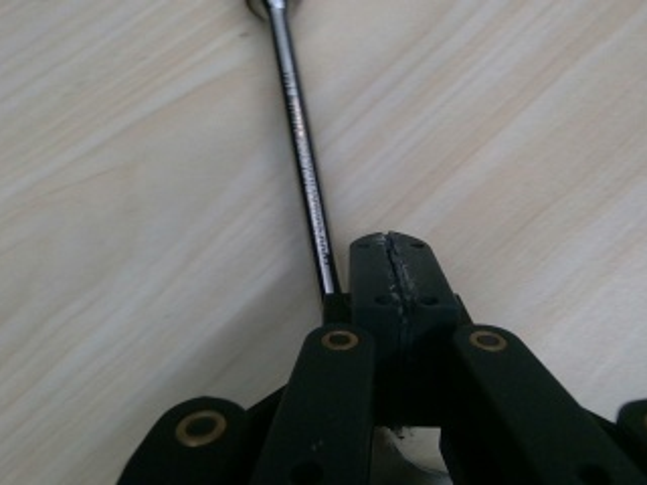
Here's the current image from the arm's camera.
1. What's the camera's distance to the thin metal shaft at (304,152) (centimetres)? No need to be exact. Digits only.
13
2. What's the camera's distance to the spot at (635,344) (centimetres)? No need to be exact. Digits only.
11
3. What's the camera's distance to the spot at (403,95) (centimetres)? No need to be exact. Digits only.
13
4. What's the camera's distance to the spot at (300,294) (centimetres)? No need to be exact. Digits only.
12
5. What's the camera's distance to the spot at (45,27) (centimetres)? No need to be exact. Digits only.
14
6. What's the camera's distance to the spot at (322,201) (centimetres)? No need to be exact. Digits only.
13
